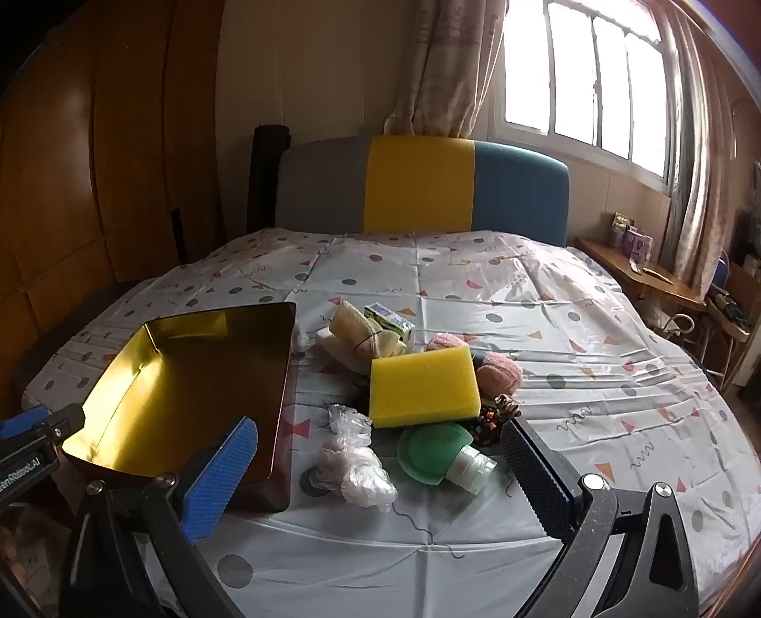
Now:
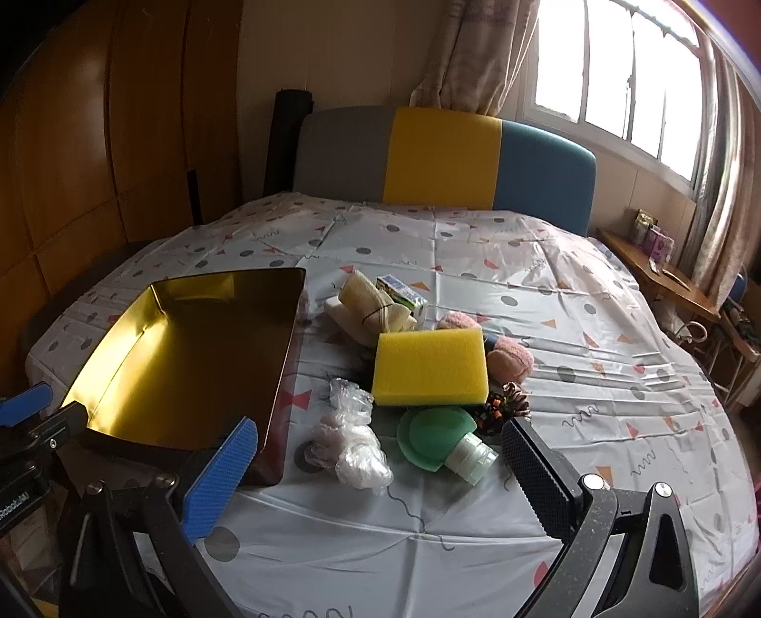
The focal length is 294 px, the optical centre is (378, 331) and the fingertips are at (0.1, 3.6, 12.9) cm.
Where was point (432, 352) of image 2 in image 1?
[424, 372]
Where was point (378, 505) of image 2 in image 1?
[386, 522]
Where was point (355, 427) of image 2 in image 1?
[356, 449]
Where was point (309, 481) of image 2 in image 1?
[317, 505]
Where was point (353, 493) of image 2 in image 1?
[360, 512]
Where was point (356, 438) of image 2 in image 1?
[358, 459]
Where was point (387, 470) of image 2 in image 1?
[391, 487]
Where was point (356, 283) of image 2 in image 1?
[345, 313]
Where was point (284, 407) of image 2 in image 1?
[285, 437]
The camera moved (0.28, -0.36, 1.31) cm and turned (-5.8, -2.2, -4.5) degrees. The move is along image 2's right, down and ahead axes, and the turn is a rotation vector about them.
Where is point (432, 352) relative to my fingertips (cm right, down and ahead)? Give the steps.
Match in image 1: (424, 372)
Lens distortion: small
With the camera's turn undone = (424, 372) rotated by (5.8, 2.2, 4.5) degrees = (433, 346)
Parallax in y = 346 - 352 = -6 px, too small to triangulate
Depth by eye: about 25.9 cm
Right of the camera: about 4.9 cm
Down from the camera: about 1.8 cm
Offset = (right, down, depth) - fingertips = (4.9, 1.8, 25.9) - (0.1, 3.6, 12.9) = (4.8, -1.8, 13.0) cm
If I closed now, would that point be between the fingertips? no
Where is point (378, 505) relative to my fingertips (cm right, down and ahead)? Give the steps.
Match in image 1: (386, 522)
Lens distortion: too large to triangulate
Depth by eye: about 20.3 cm
Right of the camera: about 0.0 cm
Down from the camera: about 13.7 cm
Offset = (right, down, depth) - fingertips = (0.0, 13.7, 20.3) - (0.1, 3.6, 12.9) = (-0.1, 10.1, 7.4) cm
If I closed now, would that point be between the fingertips? no
